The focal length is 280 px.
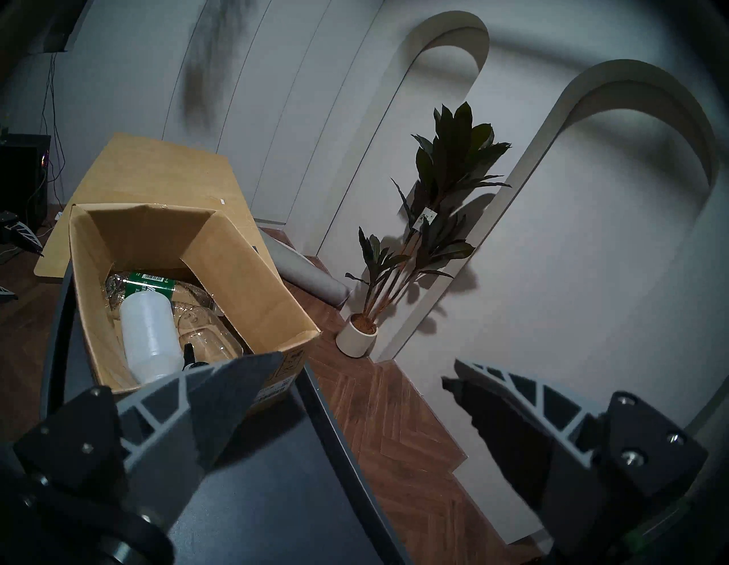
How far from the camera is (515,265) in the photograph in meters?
1.482

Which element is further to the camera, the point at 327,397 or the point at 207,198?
the point at 327,397

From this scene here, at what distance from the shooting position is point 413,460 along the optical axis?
1.395 metres

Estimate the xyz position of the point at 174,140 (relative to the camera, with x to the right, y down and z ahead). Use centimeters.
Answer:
(-139.0, -104.4, 185.2)

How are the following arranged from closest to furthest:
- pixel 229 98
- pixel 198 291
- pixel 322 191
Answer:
pixel 198 291, pixel 229 98, pixel 322 191

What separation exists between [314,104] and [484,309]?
2.145 meters

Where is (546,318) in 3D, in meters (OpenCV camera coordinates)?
(0.968, 0.201, 1.356)

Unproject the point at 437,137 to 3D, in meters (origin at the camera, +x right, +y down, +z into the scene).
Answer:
(0.362, -0.670, 1.248)

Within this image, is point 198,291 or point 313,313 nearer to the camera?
point 198,291

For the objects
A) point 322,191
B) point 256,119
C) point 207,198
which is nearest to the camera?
point 207,198

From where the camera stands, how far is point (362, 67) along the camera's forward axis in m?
2.132

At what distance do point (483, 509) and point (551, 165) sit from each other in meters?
1.884

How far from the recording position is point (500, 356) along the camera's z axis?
1.516 metres

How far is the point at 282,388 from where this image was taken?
0.376 meters

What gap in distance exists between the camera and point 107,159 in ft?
2.987

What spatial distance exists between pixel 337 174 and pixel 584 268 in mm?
1945

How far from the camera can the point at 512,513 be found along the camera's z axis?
1.173m

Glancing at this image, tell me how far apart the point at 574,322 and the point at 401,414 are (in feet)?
3.522

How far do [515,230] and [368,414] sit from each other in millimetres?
1320

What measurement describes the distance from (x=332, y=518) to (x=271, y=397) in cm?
17.8

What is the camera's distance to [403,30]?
1834 millimetres

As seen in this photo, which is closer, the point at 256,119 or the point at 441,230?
the point at 441,230

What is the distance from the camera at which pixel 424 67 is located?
1.952 metres
